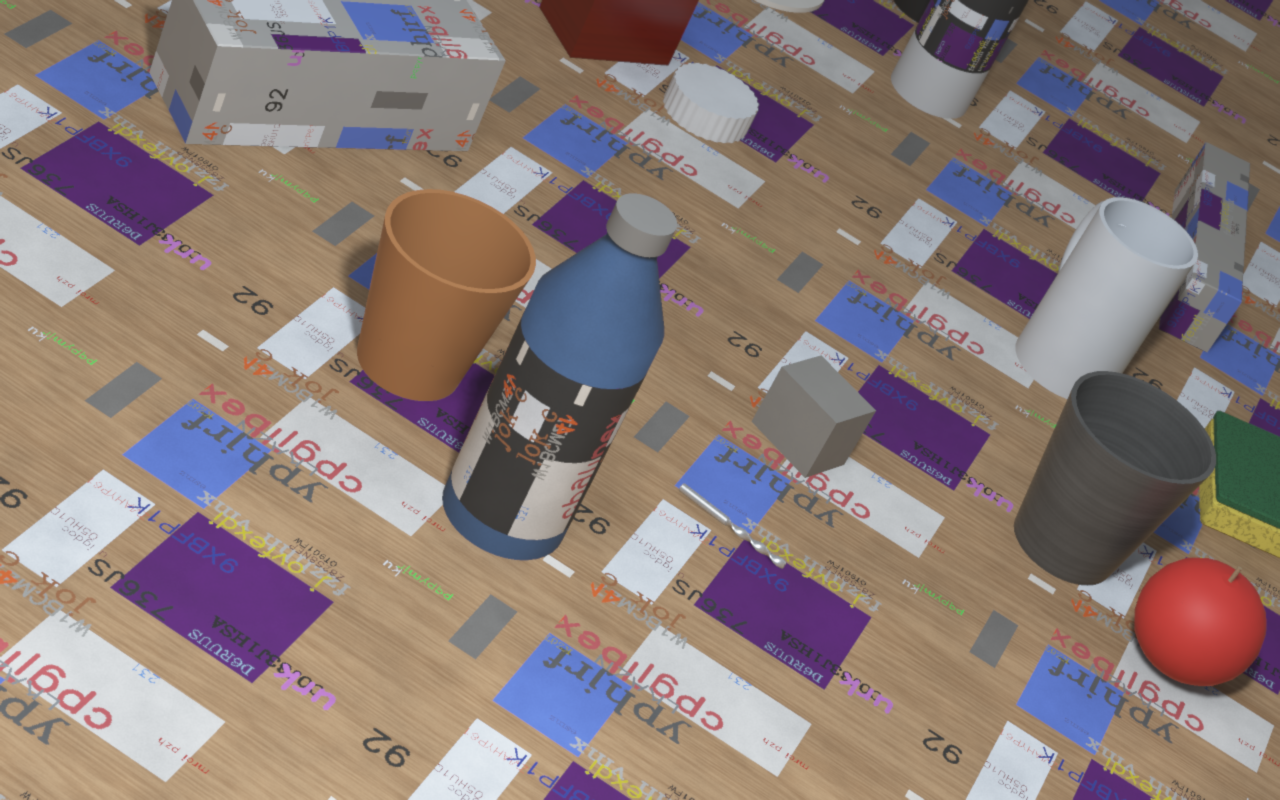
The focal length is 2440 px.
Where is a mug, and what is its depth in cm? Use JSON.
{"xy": [1105, 293], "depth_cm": 146.9}
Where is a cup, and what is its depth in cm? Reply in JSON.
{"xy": [1101, 491], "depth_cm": 132.2}
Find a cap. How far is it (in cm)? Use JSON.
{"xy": [710, 103], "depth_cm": 157.9}
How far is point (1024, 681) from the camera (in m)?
1.29
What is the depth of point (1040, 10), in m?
1.93
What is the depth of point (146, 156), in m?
1.34
